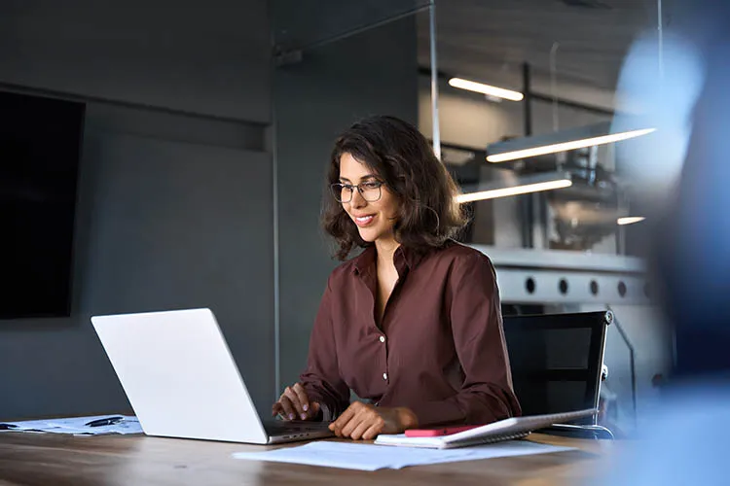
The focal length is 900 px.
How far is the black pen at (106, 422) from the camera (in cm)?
208.6
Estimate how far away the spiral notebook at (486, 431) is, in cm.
139.5
